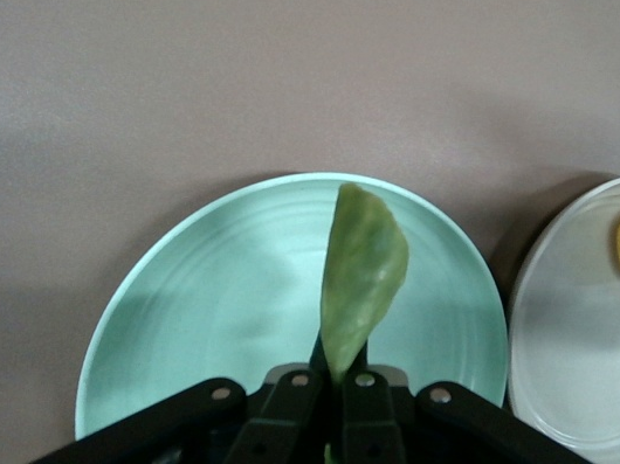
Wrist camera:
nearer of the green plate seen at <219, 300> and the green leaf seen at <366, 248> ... The green leaf.
